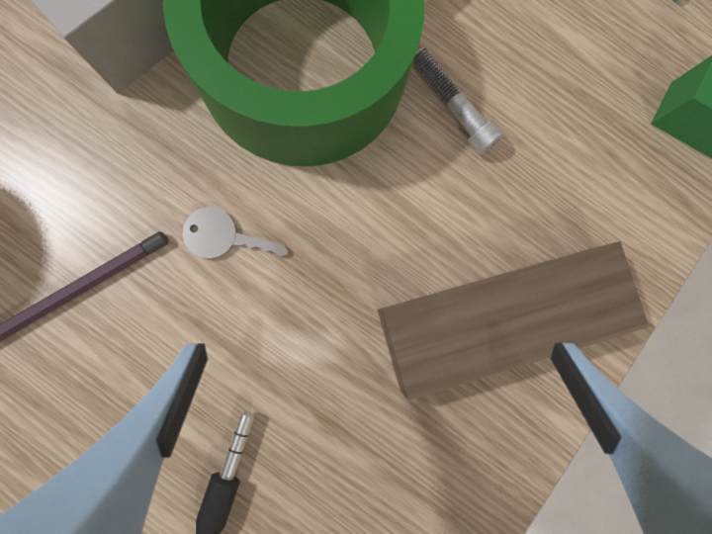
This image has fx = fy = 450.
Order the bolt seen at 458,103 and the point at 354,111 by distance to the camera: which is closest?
The point at 354,111.

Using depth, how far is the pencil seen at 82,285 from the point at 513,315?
About 19 cm.

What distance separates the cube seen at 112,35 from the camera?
About 19 cm.

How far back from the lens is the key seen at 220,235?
About 21 cm.

